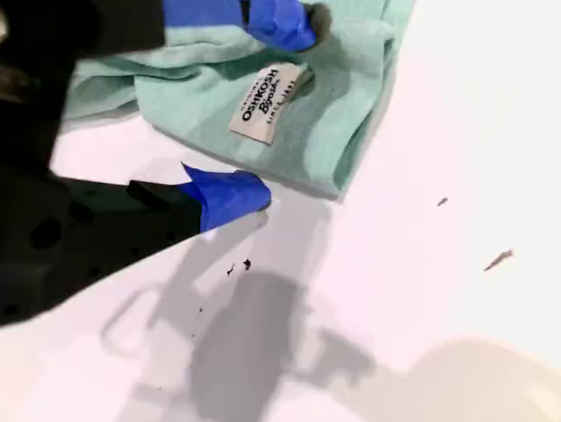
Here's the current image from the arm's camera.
Let me know the depth of the spot at pixel x=358, y=275. Report lengths in mm. Number only.
106

Who is nearer to the camera, the spot at pixel x=317, y=304 or the spot at pixel x=534, y=293?
spot at pixel x=534, y=293

Where along the depth axis is the spot at pixel x=511, y=232, counting from the camera? Report lengths in mm. Number only.
90

I need the actual distance from the spot at pixel x=317, y=304 to the spot at pixel x=446, y=231, not the on-screen one. Report lengths in mm. Number only.
42

How far off is the spot at pixel x=355, y=261 from whoever took this picture? Report lengths in mm. Number only.
107

Work out how far the spot at pixel x=446, y=231 is from the camera's viewpoint. Report lengths in mm. Number only.
97

Where along the depth axis is the spot at pixel x=516, y=248, counting from the camera? Report lengths in mm. Number only.
89

